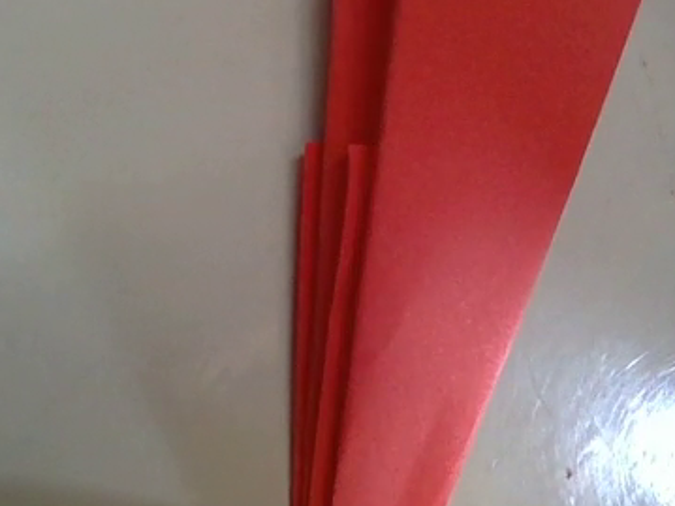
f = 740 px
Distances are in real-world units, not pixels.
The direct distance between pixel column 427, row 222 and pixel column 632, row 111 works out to 0.053 m.
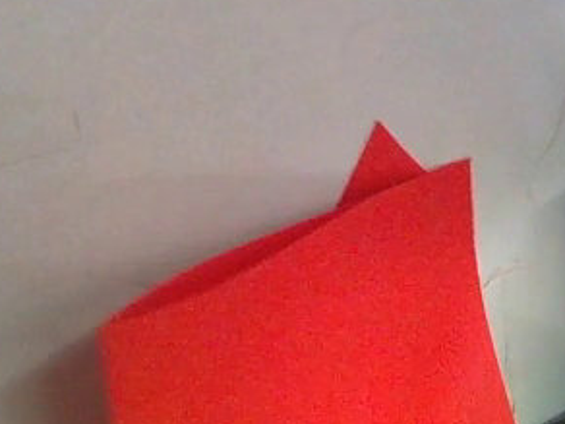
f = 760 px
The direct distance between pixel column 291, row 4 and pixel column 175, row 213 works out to 0.036 m.
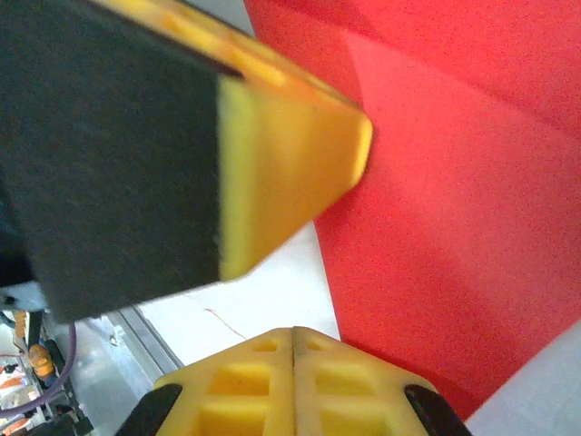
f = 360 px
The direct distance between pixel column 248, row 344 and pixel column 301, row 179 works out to 0.041 m.
